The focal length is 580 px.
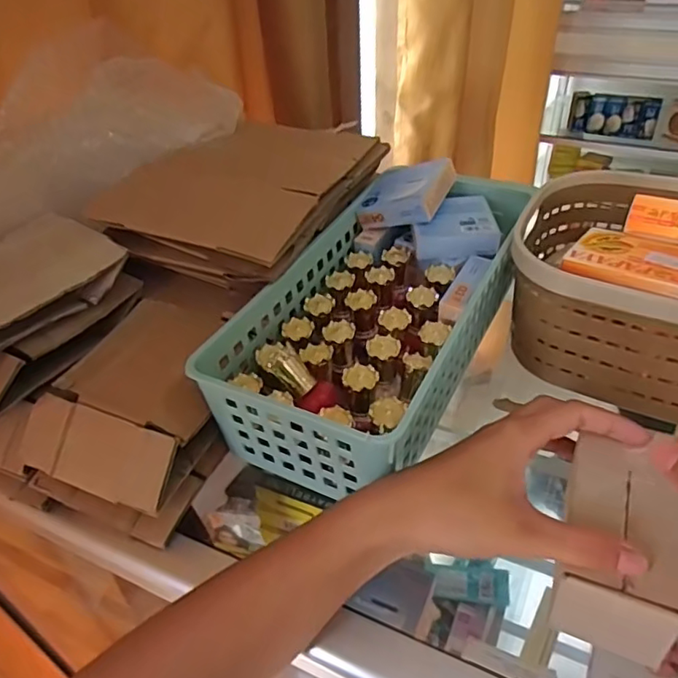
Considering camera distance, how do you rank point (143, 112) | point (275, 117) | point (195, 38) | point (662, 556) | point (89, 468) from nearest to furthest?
point (662, 556) → point (89, 468) → point (143, 112) → point (195, 38) → point (275, 117)

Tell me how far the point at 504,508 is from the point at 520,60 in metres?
1.241

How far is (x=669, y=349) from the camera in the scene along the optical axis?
0.346 m

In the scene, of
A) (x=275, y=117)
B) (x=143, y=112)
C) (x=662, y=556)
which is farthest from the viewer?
(x=275, y=117)

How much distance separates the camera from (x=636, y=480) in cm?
29.9

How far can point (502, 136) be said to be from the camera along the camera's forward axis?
52.19 inches

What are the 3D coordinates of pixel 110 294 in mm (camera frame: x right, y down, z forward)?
(-159, -31, 400)

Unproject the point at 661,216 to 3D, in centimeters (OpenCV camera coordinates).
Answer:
(20.4, -7.7, 36.3)

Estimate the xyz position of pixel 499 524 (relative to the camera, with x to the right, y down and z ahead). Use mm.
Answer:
(75, 87, 271)

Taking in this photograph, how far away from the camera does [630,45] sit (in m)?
1.538

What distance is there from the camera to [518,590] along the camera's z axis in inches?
28.53

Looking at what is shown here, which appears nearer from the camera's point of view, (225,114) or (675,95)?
(225,114)

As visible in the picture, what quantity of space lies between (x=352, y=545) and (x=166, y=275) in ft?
0.866

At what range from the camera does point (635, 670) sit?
17.86 inches

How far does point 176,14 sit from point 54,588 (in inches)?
25.73

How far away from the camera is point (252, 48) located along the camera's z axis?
0.689 m

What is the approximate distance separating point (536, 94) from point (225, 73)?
0.948m

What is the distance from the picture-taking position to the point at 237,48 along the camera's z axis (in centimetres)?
67.0

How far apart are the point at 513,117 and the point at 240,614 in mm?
1308

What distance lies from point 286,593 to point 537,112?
1.418 m

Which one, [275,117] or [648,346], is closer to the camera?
[648,346]

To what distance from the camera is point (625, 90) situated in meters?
1.654

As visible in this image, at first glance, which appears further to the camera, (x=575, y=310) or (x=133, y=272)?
(x=133, y=272)
